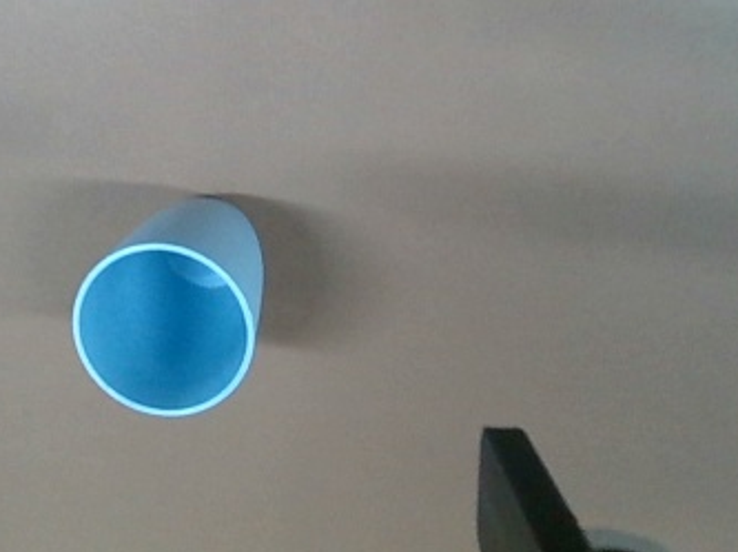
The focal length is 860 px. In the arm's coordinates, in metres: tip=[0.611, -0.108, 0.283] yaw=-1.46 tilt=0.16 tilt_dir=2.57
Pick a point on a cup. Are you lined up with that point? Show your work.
Cup: pixel (169, 307)
Where the gripper would land: (317, 152)
Offset right in the image ≈ -0.075 m
Offset up in the image ≈ -0.076 m
Image right, in the arm's axes = (cos(yaw), sin(yaw)) = (cos(-1.46), sin(-1.46)) = (0.111, -0.994)
Image up, in the arm's axes = (-sin(yaw), cos(yaw)) = (0.994, 0.111)
Move = offset right · image right + offset up · image up = -0.075 · (0.111, -0.994) + (-0.076) · (0.994, 0.111) = (-0.084, 0.066) m
Goal = tip + move = (0.611, -0.108) + (-0.084, 0.066) = (0.527, -0.042) m
Length of the move = √((-0.084)² + 0.066²) = 0.107 m
Lined up (within 0.02 m)? 0.107 ≥ 0.02, so no
